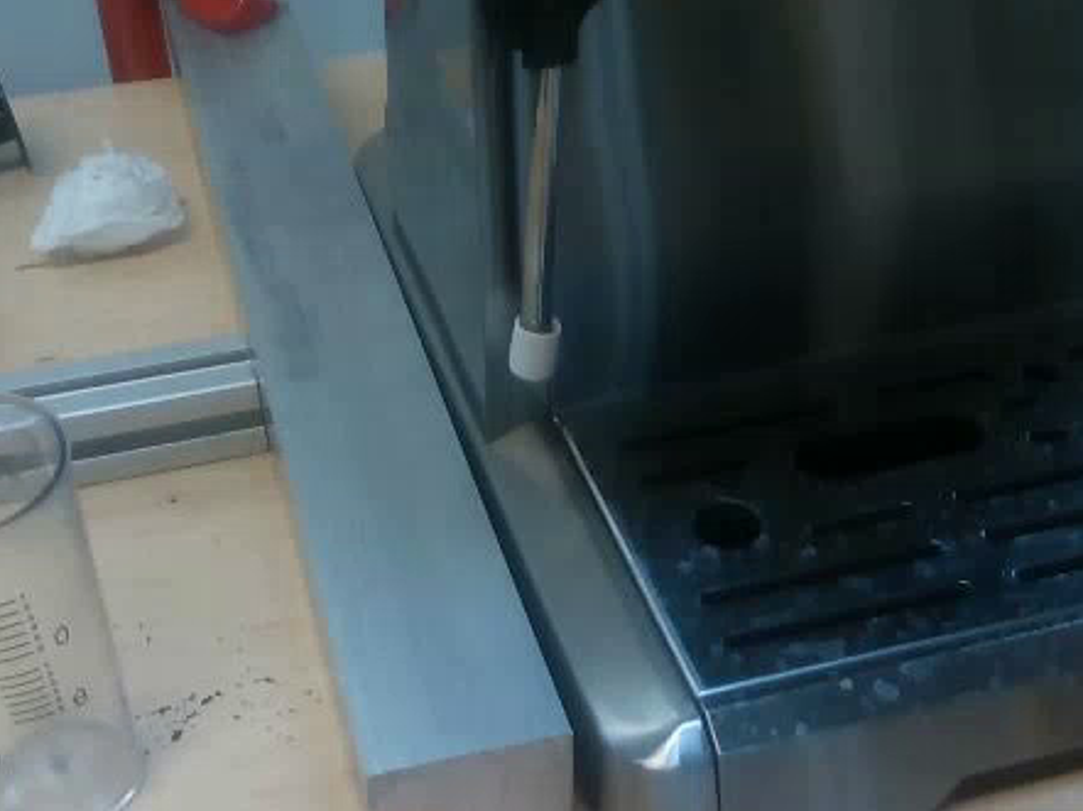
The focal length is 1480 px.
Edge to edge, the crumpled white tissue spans 53 mm.
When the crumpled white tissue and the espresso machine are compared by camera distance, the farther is the crumpled white tissue.
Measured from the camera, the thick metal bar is 421 mm away.
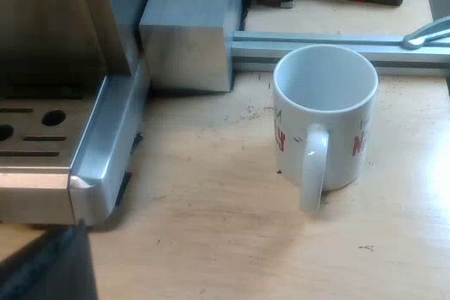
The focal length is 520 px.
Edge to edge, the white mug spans 75 mm.
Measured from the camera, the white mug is 386 mm away.
